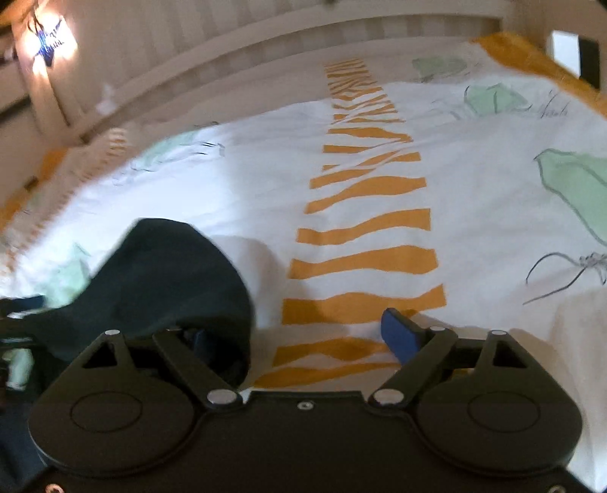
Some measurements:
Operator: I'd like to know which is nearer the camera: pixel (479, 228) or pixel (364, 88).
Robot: Comparing pixel (479, 228) and pixel (364, 88), the smaller distance from the camera belongs to pixel (479, 228).
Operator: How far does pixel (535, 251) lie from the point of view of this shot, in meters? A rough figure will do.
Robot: The distance between the lens and pixel (535, 251) is 0.13m.
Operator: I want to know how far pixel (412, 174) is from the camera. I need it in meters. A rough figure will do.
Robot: Seen from the camera, pixel (412, 174) lies at a depth of 0.21m.
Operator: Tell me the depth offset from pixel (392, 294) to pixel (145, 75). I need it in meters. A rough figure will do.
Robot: The extra depth of pixel (145, 75) over pixel (392, 294) is 0.57m.
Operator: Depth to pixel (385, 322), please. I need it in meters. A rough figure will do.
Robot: In camera coordinates, pixel (385, 322) has a depth of 0.12m.
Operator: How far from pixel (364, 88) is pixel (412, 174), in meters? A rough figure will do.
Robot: The straight-line distance between pixel (412, 174) and pixel (364, 88) is 0.34m.
